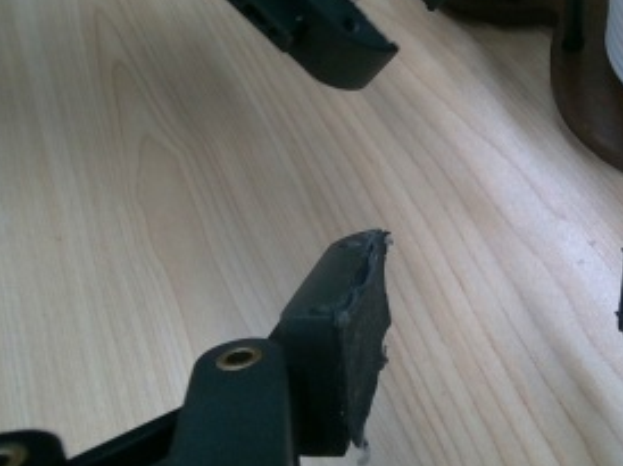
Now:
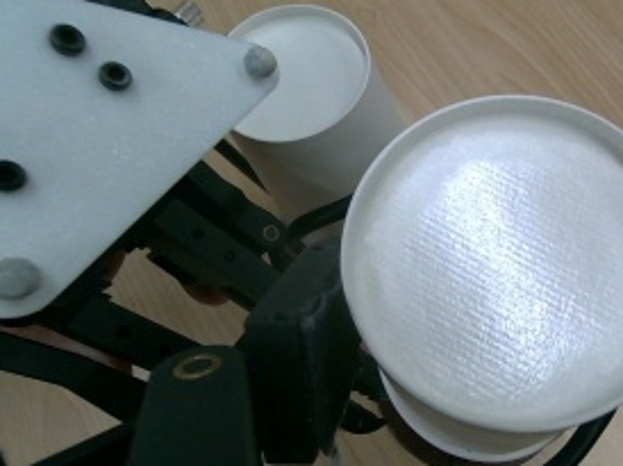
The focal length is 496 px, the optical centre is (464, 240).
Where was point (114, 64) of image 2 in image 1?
out of view
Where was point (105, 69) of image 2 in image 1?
out of view
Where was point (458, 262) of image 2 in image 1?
out of view
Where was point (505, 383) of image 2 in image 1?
out of view
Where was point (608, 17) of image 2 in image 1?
out of view
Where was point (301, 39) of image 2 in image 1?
out of view
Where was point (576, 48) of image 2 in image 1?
out of view
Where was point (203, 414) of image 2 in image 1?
on the gripper
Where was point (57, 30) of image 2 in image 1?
out of view
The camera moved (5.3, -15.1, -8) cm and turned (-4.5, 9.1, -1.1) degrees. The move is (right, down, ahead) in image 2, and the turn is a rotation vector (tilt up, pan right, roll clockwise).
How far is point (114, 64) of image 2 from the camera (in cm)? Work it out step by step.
In image 1: out of view, so can't triangulate
Depth by eye ≈ 8.0 cm
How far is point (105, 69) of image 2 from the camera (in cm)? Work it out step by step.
In image 1: out of view, so can't triangulate
Depth by eye ≈ 7.9 cm
